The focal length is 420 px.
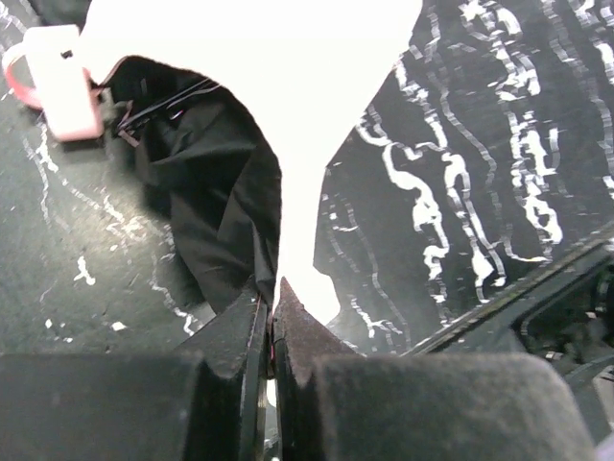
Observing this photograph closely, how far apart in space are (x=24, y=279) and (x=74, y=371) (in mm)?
214

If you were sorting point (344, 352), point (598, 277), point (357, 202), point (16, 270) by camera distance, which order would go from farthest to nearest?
point (598, 277), point (357, 202), point (16, 270), point (344, 352)

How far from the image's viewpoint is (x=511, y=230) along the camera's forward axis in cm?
33.2

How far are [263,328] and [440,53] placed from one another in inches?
12.05

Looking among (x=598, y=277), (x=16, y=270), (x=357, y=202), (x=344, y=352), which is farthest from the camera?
(x=598, y=277)

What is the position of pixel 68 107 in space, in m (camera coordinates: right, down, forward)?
(-0.118, -0.061, 0.196)

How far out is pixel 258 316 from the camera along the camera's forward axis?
0.103 meters

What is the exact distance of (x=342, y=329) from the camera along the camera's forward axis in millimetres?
267

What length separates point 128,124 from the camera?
22.4 cm

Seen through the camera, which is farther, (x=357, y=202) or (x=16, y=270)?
(x=357, y=202)

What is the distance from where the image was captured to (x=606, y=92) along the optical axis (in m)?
0.399

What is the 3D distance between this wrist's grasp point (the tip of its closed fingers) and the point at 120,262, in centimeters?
11.6

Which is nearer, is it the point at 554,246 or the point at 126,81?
the point at 126,81

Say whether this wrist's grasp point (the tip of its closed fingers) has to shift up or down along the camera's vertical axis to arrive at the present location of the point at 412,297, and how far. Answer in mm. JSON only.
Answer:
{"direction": "down", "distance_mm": 27}

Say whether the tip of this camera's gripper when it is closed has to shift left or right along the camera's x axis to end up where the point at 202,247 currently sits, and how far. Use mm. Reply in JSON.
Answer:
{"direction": "left", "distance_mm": 40}

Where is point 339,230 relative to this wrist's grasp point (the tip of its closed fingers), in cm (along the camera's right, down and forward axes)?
(3.4, -1.9, 12.7)

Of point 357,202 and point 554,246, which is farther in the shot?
point 554,246

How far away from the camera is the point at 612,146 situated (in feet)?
1.283

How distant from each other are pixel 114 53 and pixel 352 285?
0.622 feet

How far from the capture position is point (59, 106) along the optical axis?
0.637 ft

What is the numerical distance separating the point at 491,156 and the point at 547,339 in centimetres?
14.5

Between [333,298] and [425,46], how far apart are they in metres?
0.208

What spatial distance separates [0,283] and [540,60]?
43.5 cm

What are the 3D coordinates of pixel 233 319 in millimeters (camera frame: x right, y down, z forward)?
(-18, 21, 99)

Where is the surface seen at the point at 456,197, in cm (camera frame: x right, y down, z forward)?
(11.0, -2.4, 31.6)

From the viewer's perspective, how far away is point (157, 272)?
9.02 inches

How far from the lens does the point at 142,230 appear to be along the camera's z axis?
9.03 inches
